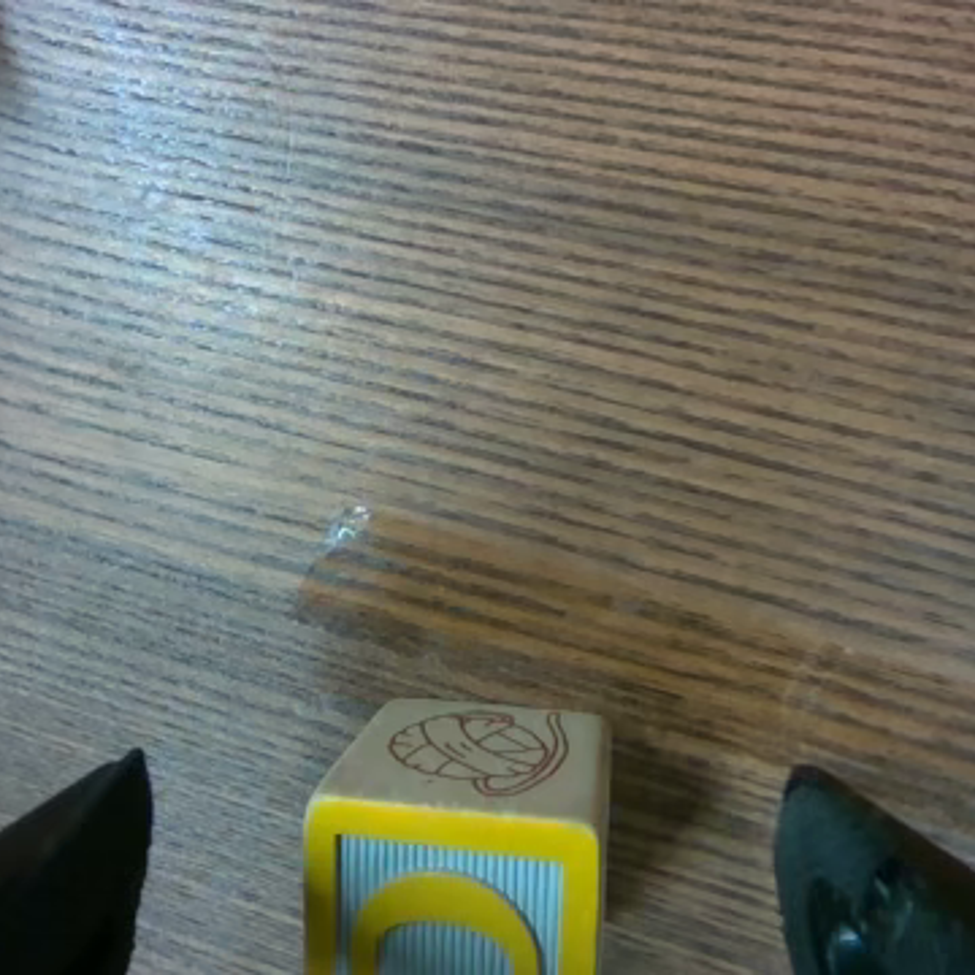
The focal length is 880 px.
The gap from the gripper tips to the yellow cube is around 13 millimetres.
